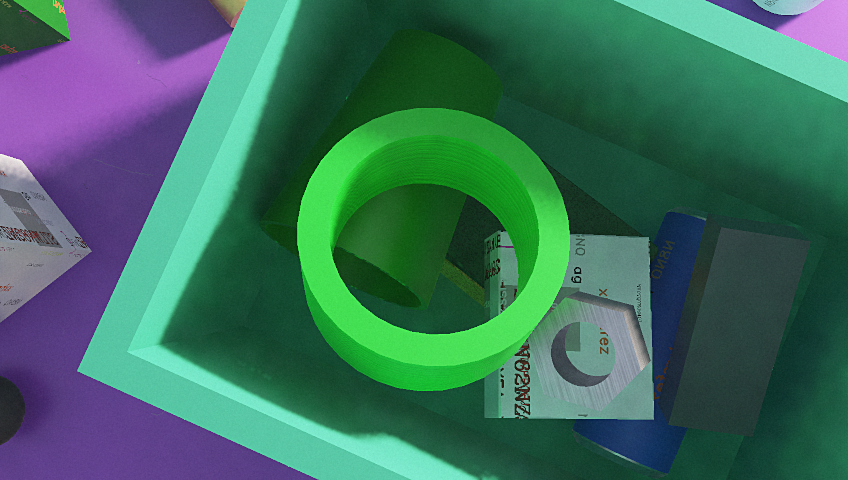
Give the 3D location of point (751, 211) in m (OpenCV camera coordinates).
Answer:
(0.181, -0.016, 0.556)

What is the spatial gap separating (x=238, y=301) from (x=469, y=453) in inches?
5.54

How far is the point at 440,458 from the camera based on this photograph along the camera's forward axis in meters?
0.40

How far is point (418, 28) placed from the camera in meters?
0.50

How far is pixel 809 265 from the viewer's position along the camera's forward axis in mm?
555

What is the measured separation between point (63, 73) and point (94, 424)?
19.5 cm

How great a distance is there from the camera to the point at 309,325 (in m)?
0.55

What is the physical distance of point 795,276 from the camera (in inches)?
17.90

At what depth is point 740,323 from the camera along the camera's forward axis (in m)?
0.46

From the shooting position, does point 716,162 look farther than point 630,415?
Yes

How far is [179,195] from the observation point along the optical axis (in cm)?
33.8

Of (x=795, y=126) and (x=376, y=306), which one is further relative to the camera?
(x=376, y=306)

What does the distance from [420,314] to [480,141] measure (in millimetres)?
196

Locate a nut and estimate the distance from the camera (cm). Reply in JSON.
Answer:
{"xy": [558, 364], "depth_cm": 38.7}

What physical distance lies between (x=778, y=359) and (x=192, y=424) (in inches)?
12.71

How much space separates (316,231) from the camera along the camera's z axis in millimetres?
359

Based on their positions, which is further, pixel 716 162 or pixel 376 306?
pixel 376 306

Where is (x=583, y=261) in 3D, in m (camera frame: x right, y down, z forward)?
(0.072, 0.010, 0.453)
